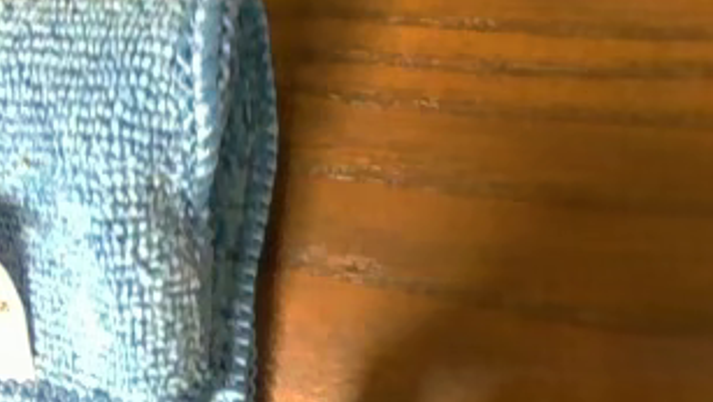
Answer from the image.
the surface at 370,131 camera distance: 111 mm
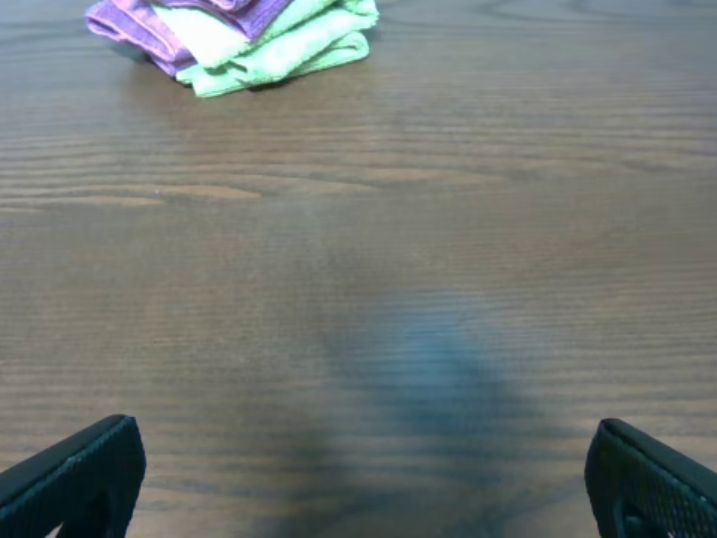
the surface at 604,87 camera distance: 382 mm
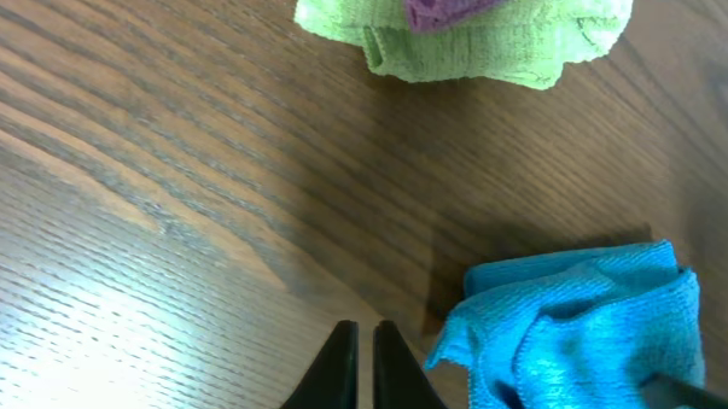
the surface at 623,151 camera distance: 249 mm
